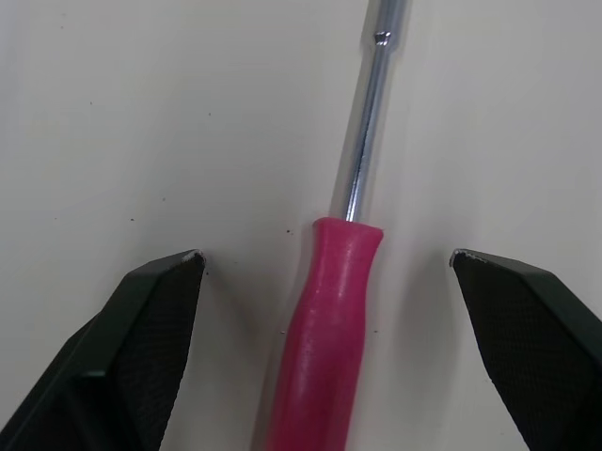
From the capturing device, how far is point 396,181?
10.5cm

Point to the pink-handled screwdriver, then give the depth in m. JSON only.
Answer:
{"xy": [329, 310], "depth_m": 0.091}

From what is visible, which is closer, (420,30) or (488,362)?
(488,362)

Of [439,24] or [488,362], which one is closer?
[488,362]

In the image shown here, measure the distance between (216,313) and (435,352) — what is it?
0.202ft

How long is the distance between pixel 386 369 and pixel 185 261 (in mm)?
61

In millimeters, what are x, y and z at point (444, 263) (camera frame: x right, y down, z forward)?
(41, 10, 104)

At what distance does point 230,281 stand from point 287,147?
41mm

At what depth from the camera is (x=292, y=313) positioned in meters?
0.10

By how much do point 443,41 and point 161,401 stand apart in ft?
0.39

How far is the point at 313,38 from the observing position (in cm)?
10.6

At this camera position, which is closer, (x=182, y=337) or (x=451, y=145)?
(x=182, y=337)

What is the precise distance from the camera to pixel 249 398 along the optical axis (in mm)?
97

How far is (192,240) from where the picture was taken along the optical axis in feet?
0.33

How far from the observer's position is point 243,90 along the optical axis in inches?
4.12

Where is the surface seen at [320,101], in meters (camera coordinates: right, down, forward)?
(0.006, -0.037, 0.106)

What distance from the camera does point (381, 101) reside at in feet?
0.35

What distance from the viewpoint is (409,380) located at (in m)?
0.10
